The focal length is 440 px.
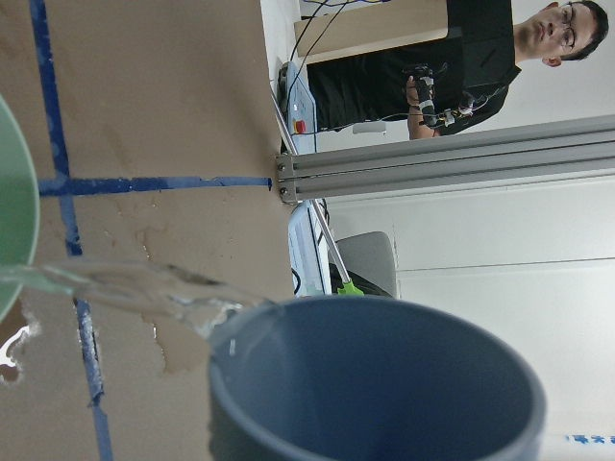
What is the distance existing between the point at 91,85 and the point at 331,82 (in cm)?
138.5

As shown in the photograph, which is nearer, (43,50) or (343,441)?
(343,441)

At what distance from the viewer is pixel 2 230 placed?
0.585ft

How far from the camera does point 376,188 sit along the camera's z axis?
58.2cm

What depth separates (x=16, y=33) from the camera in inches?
9.12

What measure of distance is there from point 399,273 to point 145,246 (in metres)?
2.319

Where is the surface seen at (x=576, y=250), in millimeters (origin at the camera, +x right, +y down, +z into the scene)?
(1396, 111, 2318)

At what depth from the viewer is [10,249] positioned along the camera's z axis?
17.7cm

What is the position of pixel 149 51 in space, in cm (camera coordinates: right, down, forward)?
(-12.5, -13.9, 34.7)

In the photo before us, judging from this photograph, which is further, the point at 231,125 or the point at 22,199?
the point at 231,125

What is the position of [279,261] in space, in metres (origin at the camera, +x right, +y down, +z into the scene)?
(-0.040, 0.044, 0.601)

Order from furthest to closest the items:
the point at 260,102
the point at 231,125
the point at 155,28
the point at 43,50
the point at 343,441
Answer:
the point at 260,102 → the point at 231,125 → the point at 155,28 → the point at 43,50 → the point at 343,441

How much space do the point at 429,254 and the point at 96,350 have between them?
7.769ft

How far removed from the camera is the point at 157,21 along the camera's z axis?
0.362 meters

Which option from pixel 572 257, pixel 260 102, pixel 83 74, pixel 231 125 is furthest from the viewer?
pixel 572 257

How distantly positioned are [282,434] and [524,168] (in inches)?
19.29

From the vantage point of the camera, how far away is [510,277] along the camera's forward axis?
2402 mm

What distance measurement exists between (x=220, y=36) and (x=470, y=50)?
869 millimetres

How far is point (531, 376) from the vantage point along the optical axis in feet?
0.445

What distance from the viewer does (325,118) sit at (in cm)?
159.4

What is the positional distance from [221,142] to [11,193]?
0.293 metres

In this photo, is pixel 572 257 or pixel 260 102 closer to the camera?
pixel 260 102

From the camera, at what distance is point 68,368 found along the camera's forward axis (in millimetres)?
245
